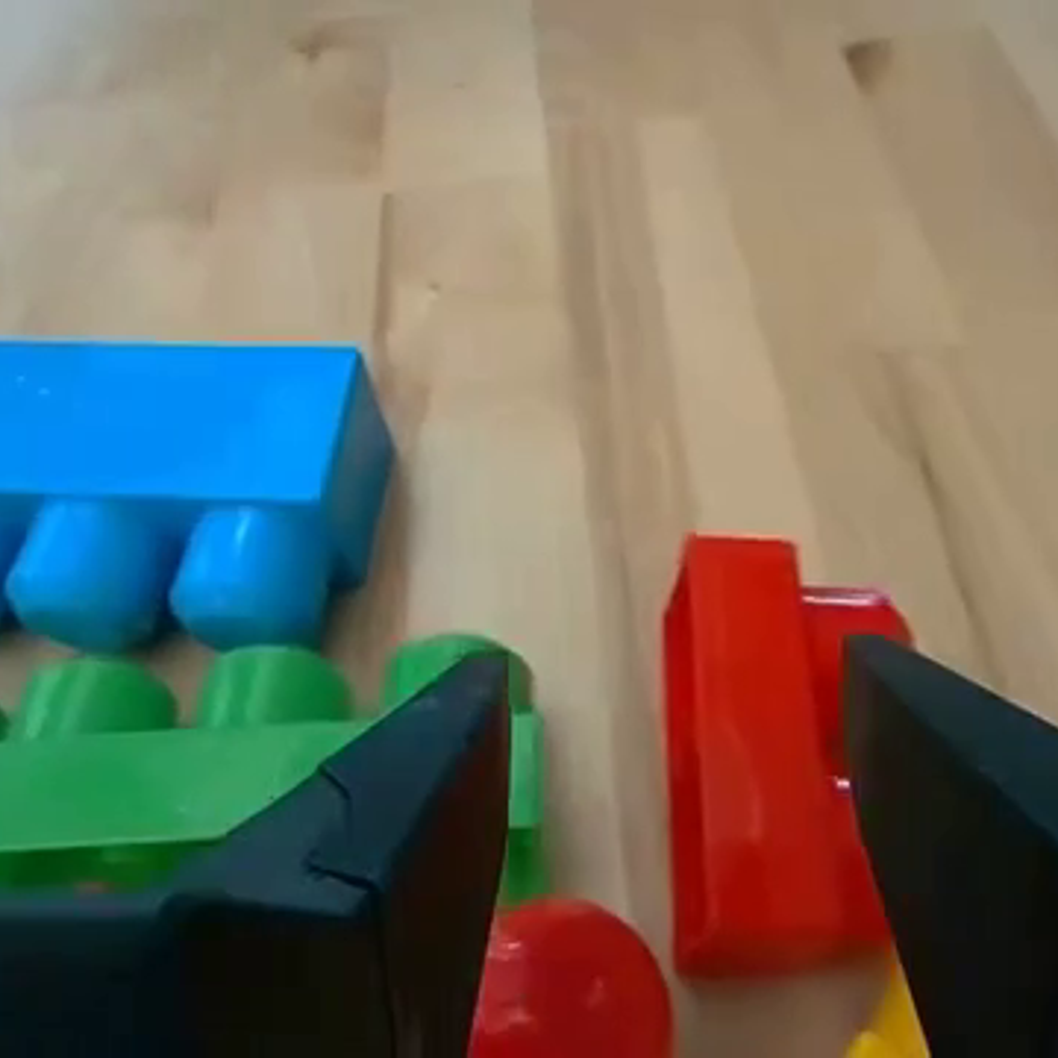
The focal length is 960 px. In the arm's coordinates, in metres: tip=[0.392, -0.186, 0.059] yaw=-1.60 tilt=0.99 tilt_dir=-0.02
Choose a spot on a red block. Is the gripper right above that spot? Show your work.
Red block: at (774, 886)
Spot straight below the gripper: (631, 867)
Offset right in the image ≈ 0.017 m
Offset up in the image ≈ -0.012 m
Image right, in the arm's axes = (cos(yaw), sin(yaw)) = (cos(-1.60), sin(-1.60)) = (-0.029, -1.000)
Image up, in the arm's axes = (-sin(yaw), cos(yaw)) = (1.000, -0.029)
Move = offset right × image right + offset up × image up = 0.017 × (-0.029, -1.000) + (-0.012) × (1.000, -0.029) = (-0.012, -0.017) m
Goal = tip + move = (0.392, -0.186) + (-0.012, -0.017) = (0.380, -0.203) m
Distance to move = √((-0.012)² + (-0.017)²) = 0.021 m
Lined up (within 0.02 m)? 0.021 ≥ 0.02, so no
